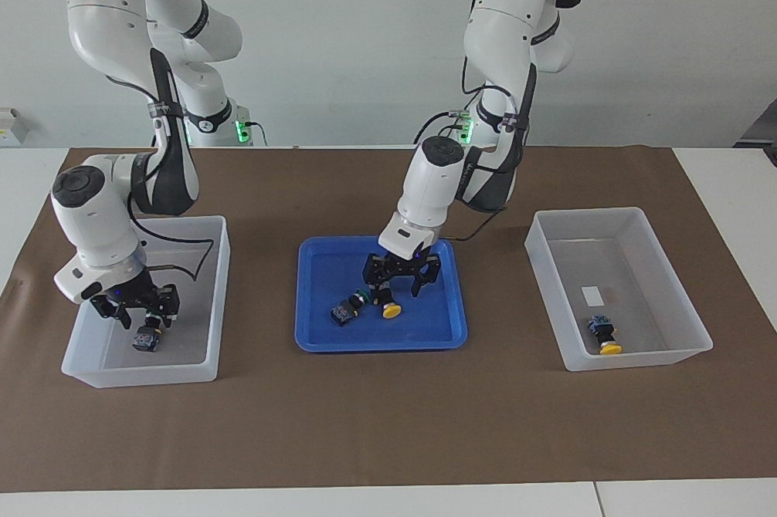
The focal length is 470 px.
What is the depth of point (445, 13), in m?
1.617
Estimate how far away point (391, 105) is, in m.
1.933
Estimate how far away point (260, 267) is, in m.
1.022
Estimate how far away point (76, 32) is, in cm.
69.5
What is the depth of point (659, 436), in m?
0.840
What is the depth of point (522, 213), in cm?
112.3
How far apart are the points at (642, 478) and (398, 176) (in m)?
0.788
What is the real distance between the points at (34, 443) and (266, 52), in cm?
137.0
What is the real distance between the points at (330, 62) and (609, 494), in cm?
154.4
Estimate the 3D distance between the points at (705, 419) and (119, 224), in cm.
105.1
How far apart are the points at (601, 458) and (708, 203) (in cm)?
73.4
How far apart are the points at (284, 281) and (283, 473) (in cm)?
37.2
